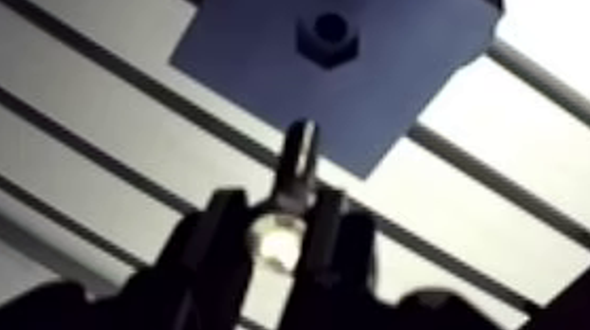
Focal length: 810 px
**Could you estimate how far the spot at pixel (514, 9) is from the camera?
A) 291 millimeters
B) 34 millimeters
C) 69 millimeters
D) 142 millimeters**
A

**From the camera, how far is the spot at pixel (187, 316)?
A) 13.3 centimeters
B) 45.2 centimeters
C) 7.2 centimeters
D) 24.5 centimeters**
A

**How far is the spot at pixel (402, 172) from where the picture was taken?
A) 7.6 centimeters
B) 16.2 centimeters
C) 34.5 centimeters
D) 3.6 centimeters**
C

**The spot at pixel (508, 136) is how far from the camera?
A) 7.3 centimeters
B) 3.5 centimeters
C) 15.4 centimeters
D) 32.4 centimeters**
D

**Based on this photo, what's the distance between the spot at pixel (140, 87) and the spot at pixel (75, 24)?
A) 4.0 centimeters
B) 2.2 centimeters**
A

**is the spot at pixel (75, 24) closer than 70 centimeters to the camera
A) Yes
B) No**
A

